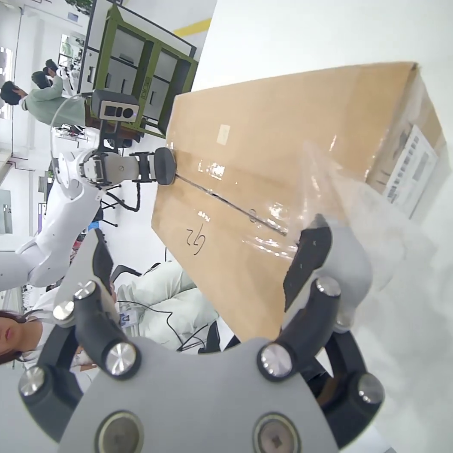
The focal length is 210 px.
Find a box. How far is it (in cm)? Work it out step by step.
Location: (240, 142)
Edges: (178, 261), (394, 63)
Size in the image = √((394 − 178)² + (261 − 63)²) = 293 px
Physical size ≈ 28.5 cm
Depth = focal length × physical size ÷ size in the image = 210 × 28.5 ÷ 293 = 20.4 cm
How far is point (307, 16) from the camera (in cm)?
30.3
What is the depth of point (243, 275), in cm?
19.7
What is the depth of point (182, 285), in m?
0.936
